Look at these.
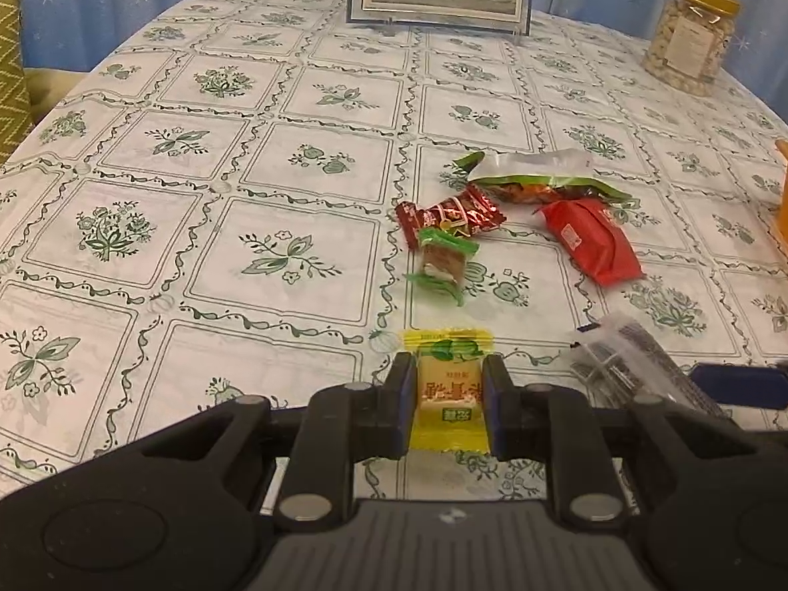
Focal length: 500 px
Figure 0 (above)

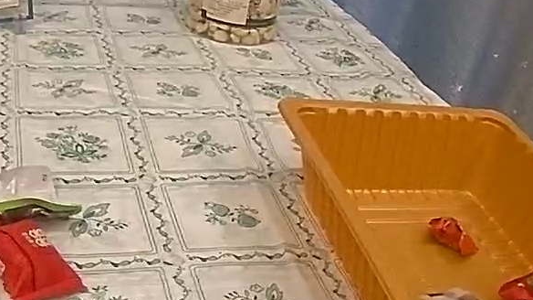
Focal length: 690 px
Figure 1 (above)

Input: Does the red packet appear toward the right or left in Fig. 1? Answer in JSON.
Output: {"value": "left"}
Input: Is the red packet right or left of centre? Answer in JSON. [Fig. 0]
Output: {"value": "right"}
